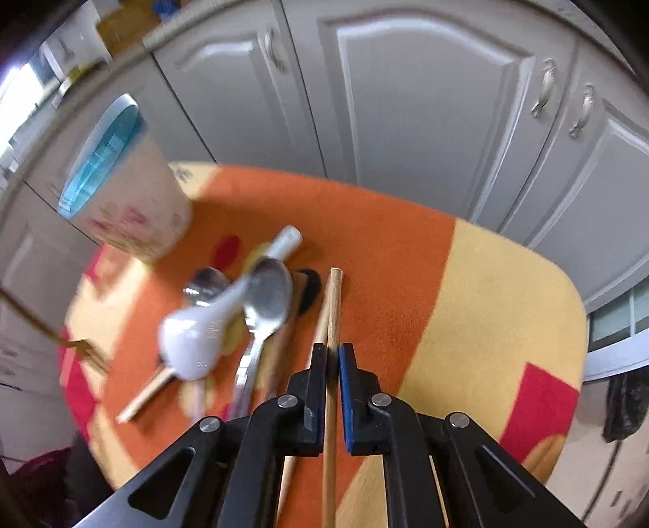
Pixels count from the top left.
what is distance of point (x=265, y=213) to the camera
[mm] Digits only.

215

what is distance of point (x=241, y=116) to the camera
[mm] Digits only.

498

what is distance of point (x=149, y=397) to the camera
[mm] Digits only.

160

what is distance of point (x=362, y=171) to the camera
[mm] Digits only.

529

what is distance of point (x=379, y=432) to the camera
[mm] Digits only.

68

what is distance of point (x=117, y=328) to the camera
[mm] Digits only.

199

